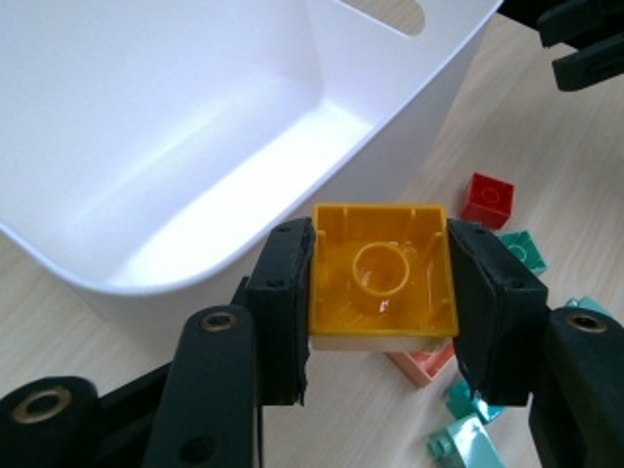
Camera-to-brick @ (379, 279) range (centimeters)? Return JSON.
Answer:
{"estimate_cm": 10}
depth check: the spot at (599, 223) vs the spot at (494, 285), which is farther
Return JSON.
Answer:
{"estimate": "spot at (599, 223)"}
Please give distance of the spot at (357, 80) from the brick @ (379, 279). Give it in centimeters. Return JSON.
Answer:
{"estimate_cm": 27}
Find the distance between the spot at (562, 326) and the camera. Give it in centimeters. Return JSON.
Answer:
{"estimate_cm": 7}
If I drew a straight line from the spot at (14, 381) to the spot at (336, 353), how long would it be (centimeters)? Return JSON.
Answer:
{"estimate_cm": 18}
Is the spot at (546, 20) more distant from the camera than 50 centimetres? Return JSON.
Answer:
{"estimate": false}
